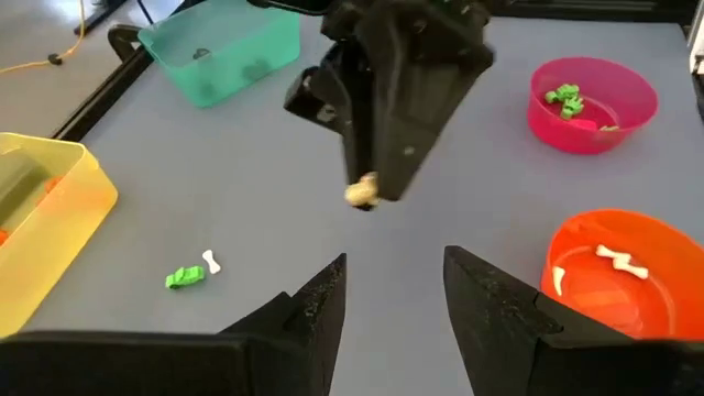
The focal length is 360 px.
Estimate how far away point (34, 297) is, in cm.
32.0
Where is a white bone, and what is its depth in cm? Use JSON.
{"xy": [211, 262], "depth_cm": 33.2}
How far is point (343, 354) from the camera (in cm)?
28.0
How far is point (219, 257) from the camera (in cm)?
33.9
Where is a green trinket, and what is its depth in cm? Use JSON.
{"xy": [185, 278], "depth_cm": 31.4}
